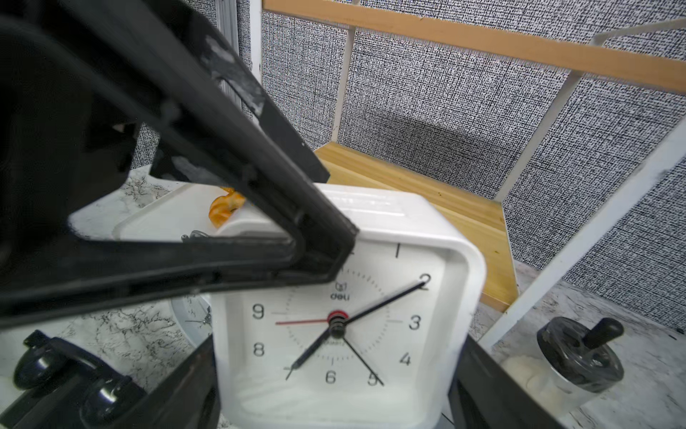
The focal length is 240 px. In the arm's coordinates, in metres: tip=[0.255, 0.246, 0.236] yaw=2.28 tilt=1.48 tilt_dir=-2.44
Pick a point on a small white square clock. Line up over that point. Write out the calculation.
Small white square clock: at (365, 365)
Where the gripper would land: (336, 345)
Gap right in the image ≈ 0.009 m
Gap up in the image ≈ -0.009 m
Image right, in the arm's axes = (cos(yaw), sin(yaw)) = (cos(2.28), sin(2.28)) = (-0.651, 0.759)
Image up, in the arm's axes = (-sin(yaw), cos(yaw)) = (-0.759, -0.651)
Move = gap right · image right + gap up · image up = 0.009 · (-0.651, 0.759) + (-0.009) · (-0.759, -0.651) = (0.001, 0.013) m
Target = tip + move = (0.255, 0.246) + (0.001, 0.013) = (0.256, 0.259) m
Length of the move = √(0.001² + 0.013²) = 0.013 m
Lined up to begin with (within 0.02 m)? 0.013 < 0.02, so yes
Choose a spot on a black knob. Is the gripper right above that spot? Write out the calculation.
Black knob: at (608, 329)
Where the gripper would land: (336, 345)
Gap right in the image ≈ 0.280 m
Gap up in the image ≈ 0.089 m
Image right, in the arm's axes = (cos(yaw), sin(yaw)) = (cos(2.28), sin(2.28)) = (-0.651, 0.759)
Image up, in the arm's axes = (-sin(yaw), cos(yaw)) = (-0.759, -0.651)
Move = gap right · image right + gap up · image up = 0.280 · (-0.651, 0.759) + 0.089 · (-0.759, -0.651) = (-0.250, 0.155) m
Target = tip + move = (0.255, 0.246) + (-0.250, 0.155) = (0.005, 0.401) m
Length of the move = √((-0.250)² + 0.155²) = 0.294 m
Lined up (within 0.02 m)? 0.294 ≥ 0.02, so no
